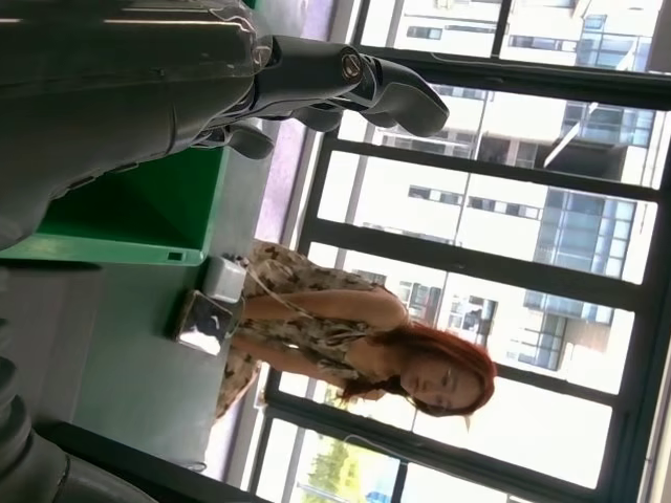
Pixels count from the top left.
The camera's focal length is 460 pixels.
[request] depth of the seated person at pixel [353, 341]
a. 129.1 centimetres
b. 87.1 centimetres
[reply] a. 129.1 centimetres
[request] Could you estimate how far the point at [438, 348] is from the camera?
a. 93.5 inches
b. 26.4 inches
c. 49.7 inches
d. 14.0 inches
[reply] c. 49.7 inches
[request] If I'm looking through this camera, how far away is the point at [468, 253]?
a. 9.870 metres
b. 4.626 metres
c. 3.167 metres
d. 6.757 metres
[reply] c. 3.167 metres
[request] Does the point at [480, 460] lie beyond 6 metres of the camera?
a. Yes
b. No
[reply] b. No
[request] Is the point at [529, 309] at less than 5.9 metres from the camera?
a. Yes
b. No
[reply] a. Yes
